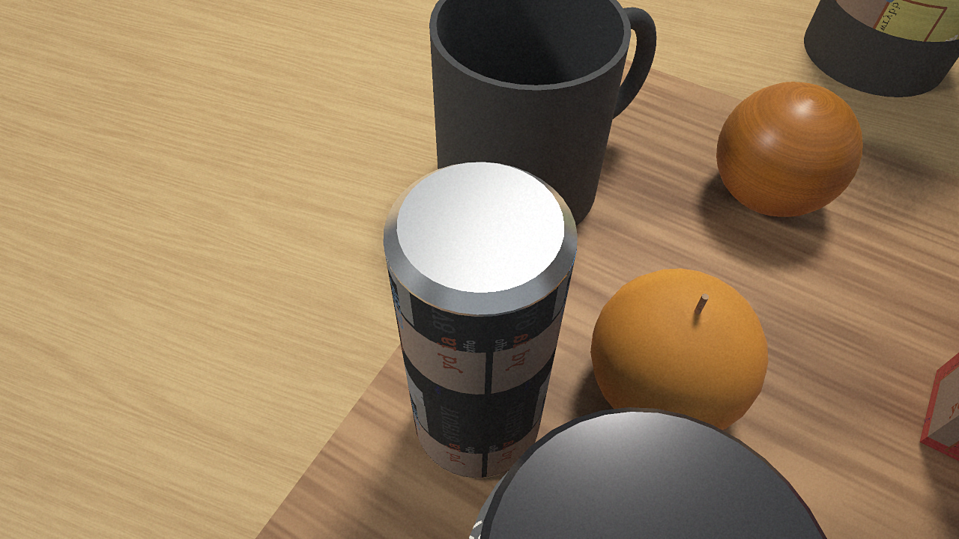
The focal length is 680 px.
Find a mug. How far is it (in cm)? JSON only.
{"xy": [542, 115], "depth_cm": 27.7}
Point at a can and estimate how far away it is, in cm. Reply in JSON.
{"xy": [479, 308], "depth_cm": 17.0}
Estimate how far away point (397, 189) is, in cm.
36.8
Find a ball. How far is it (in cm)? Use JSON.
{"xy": [789, 149], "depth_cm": 31.0}
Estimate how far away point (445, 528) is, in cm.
26.5
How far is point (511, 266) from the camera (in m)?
0.17
